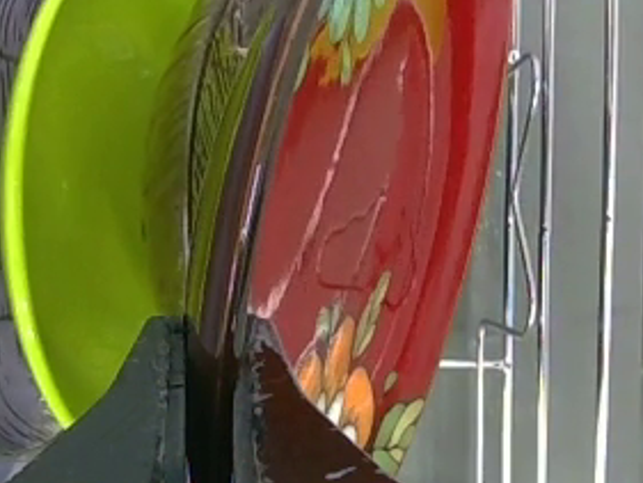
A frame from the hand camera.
How far away from the viewer does the surface at 612,26 sit (centimeters)? Answer in a sentence. In this image, the depth of the surface at 612,26 is roughly 35.1 cm.
Need the farther of the surface at 266,101 and the surface at 56,191 from the camera. Answer in a sentence. Comparing how far the surface at 266,101 and the surface at 56,191 are from the camera, the farther is the surface at 56,191.
What's the depth of the surface at 289,436 in this frame (centimeters)? Answer in a sentence. The camera is separated from the surface at 289,436 by 9.5 cm.
